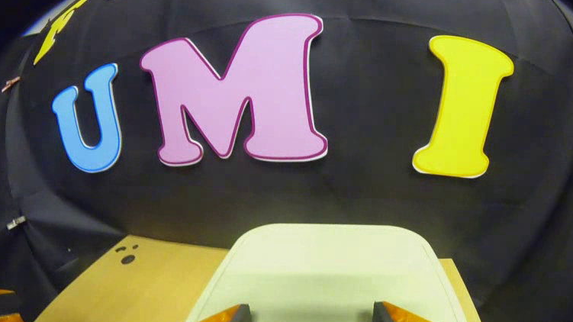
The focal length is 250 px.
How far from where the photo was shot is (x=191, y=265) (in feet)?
1.930

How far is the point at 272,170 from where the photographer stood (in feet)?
1.536

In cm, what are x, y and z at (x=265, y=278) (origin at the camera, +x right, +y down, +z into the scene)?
(-2.0, 11.2, 18.5)

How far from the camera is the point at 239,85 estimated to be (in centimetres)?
40.4

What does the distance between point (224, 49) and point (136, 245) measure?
2.457 feet

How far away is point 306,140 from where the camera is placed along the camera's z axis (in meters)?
0.423

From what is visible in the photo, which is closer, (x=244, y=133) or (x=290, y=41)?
(x=290, y=41)

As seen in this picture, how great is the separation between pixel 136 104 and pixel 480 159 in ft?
2.279

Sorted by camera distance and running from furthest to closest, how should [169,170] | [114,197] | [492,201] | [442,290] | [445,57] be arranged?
[114,197] → [169,170] → [492,201] → [445,57] → [442,290]

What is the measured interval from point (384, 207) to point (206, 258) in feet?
1.650

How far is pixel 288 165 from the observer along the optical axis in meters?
0.456

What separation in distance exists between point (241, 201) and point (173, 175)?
0.177 m

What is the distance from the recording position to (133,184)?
564 mm

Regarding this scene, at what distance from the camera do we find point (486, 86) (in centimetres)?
29.6

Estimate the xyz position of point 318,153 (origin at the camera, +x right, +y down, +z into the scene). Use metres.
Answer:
(0.055, -0.015, 0.427)

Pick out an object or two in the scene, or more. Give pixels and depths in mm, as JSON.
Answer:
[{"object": "garbage bin", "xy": [326, 288], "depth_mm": 167}]

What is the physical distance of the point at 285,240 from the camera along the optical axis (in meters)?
0.241

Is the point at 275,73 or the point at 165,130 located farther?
the point at 165,130
